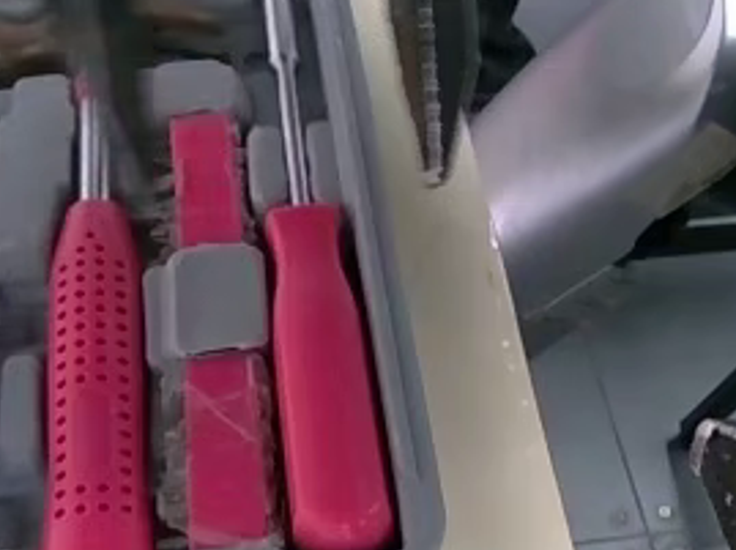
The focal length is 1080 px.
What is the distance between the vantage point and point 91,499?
210 mm

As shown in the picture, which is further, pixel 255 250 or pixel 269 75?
pixel 269 75

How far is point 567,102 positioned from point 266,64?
0.182 meters

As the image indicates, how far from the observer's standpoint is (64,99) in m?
0.286

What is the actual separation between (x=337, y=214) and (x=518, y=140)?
0.221m

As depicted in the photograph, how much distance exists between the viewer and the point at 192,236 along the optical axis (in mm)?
256

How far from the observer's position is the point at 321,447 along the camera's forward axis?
0.722 ft

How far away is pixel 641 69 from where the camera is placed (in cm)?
42.0

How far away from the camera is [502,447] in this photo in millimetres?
240

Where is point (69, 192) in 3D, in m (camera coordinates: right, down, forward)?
(-0.076, -0.020, 0.269)

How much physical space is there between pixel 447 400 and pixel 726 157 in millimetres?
222

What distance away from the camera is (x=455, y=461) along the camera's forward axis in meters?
0.237

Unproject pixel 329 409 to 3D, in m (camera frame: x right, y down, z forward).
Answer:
(-0.008, 0.029, 0.226)

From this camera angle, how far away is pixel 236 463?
0.718 ft

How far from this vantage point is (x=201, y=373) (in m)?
0.231

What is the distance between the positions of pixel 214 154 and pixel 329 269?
0.153 ft

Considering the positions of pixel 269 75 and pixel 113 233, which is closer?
pixel 113 233

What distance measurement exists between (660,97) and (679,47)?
1.8 centimetres

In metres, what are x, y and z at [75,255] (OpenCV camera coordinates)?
(-0.069, -0.004, 0.248)

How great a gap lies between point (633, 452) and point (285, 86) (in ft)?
2.683
